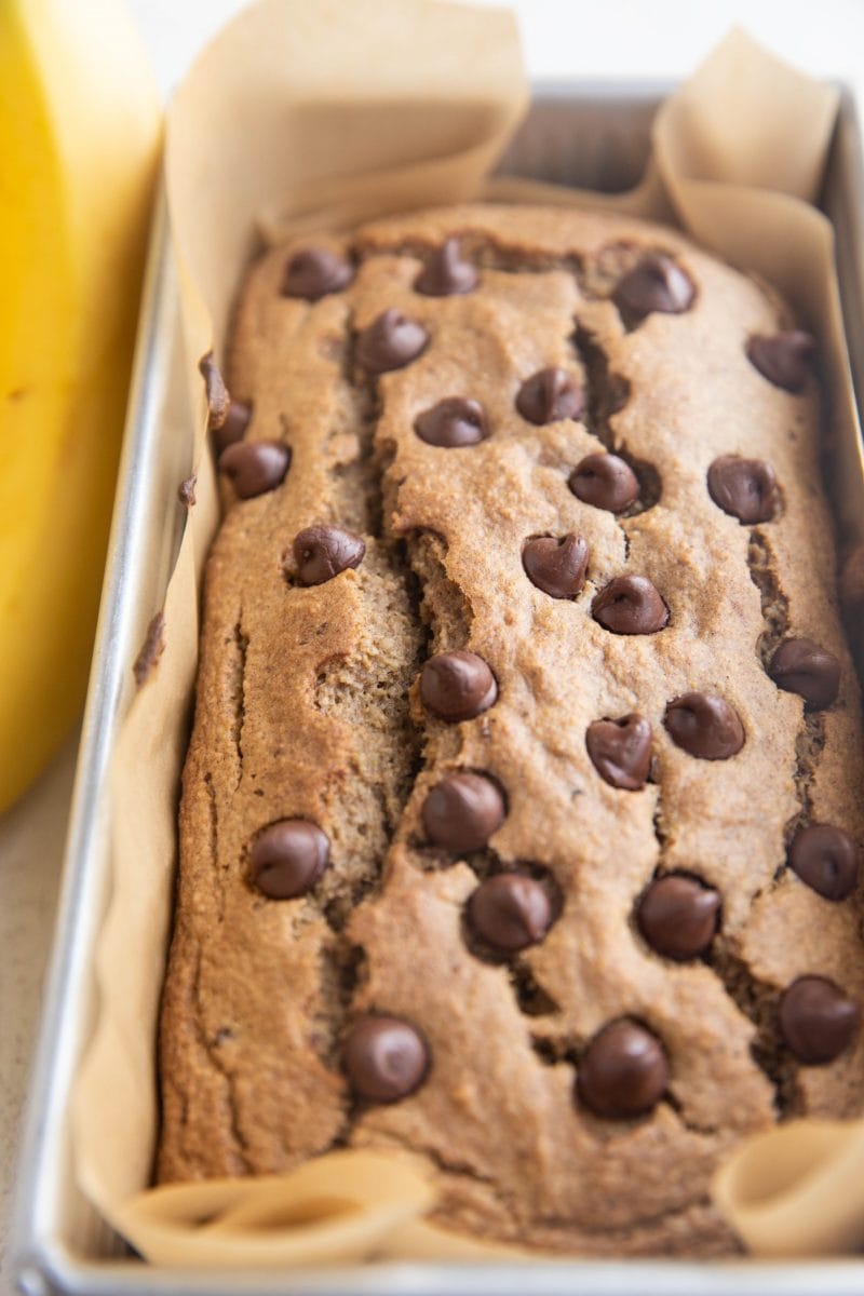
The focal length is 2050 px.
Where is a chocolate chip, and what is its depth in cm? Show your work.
Position in the image: (622, 1071)
Opposite edges: (603, 1115), (643, 1026)
Span in the image = √((643 - 603)² + (1115 - 1026)²) = 98 px
Real span ≈ 1.1 cm
Distance = focal length · real span / span in the image = 2050 · 1.1 / 98 = 23.0 cm
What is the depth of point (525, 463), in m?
0.277
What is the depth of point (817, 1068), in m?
0.237
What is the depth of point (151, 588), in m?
0.274
